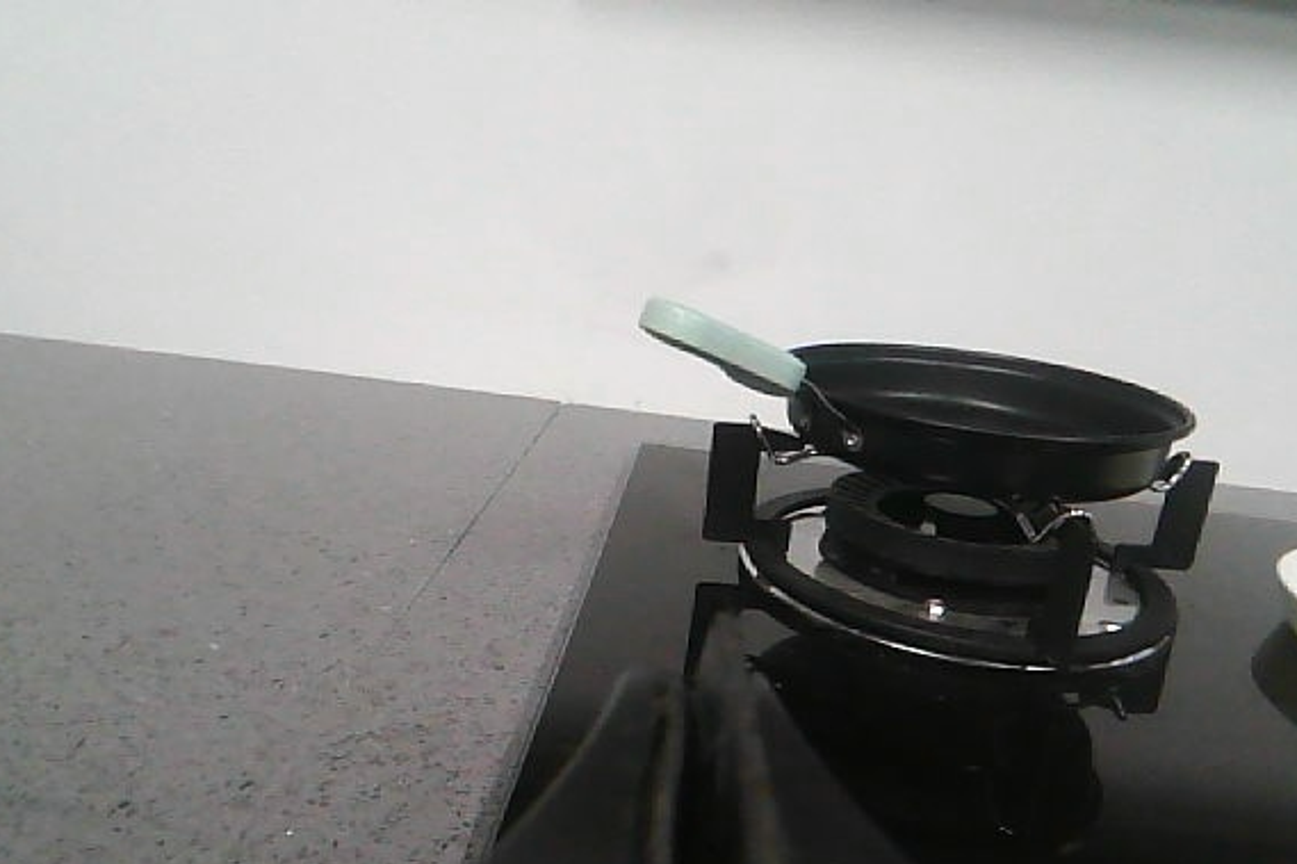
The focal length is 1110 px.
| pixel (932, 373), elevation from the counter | 0.082 m |
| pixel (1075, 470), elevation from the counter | 0.080 m |
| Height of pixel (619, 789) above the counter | 0.117 m |
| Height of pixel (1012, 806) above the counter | 0.000 m |
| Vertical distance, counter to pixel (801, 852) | 0.121 m |
